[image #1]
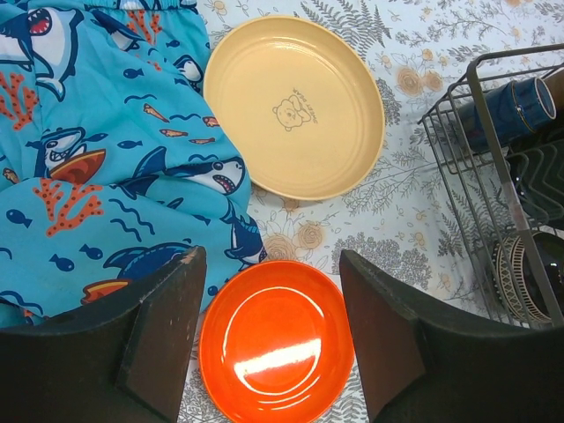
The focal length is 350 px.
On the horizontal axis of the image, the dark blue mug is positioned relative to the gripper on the right.
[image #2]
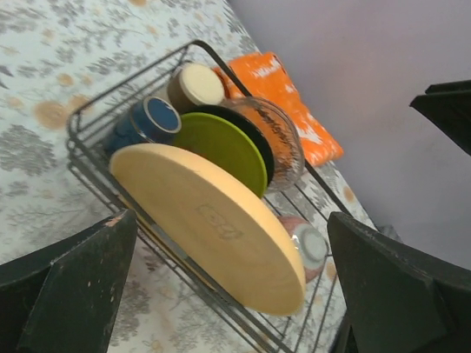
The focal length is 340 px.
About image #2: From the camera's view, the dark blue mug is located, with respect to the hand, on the left.
